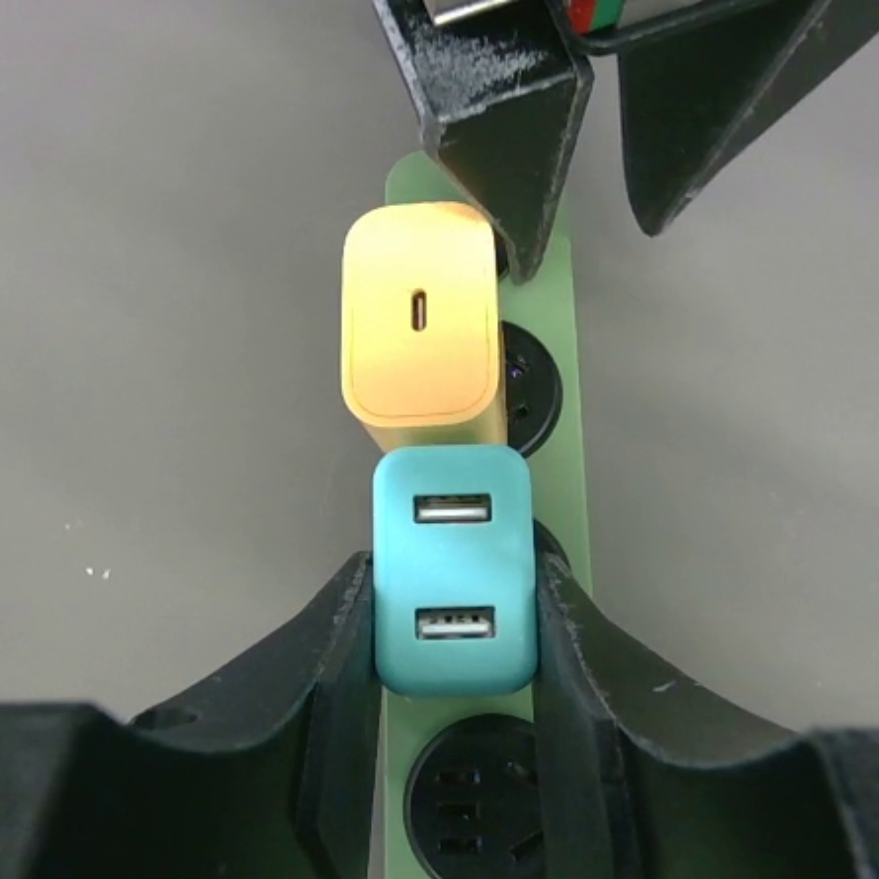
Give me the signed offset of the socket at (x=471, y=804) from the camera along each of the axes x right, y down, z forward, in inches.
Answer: (0.1, 2.6, 6.1)
